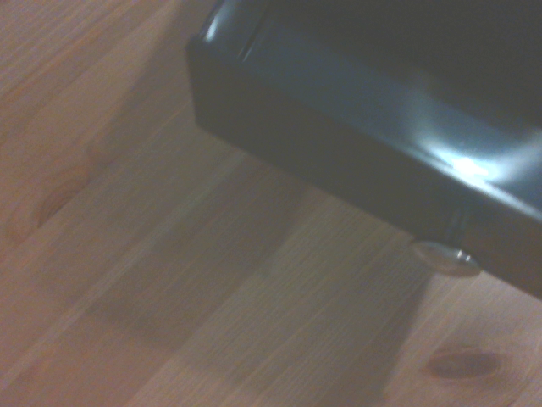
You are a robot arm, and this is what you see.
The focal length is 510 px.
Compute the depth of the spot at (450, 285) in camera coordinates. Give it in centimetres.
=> 27.0
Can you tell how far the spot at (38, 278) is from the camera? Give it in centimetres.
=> 25.6
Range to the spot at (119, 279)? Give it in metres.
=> 0.258
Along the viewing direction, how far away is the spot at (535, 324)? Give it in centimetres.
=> 26.9
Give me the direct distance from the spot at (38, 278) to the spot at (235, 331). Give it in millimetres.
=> 101
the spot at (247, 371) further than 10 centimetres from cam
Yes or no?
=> Yes
